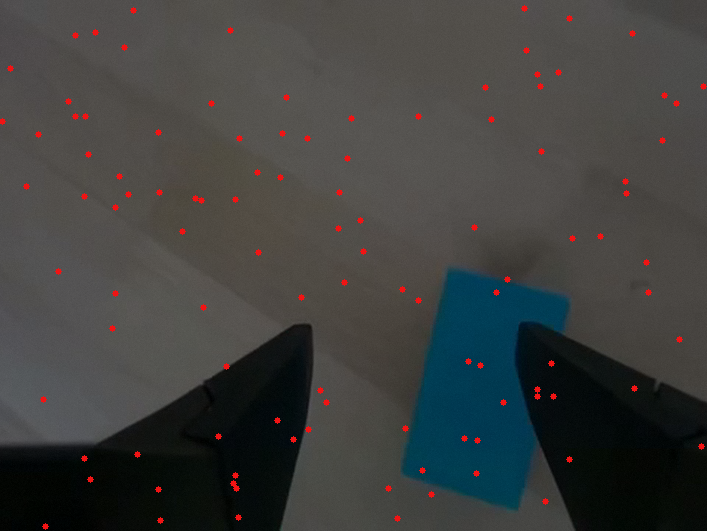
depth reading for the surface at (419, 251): 15.5 cm.
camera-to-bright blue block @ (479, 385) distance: 12.9 cm.
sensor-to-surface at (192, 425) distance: 6.3 cm.
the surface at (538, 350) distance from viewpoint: 9.3 cm.
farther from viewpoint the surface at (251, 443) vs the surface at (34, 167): The surface at (34, 167).
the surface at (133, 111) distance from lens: 18.8 cm.
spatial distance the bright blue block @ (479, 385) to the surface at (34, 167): 19.5 cm.
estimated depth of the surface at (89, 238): 19.3 cm.
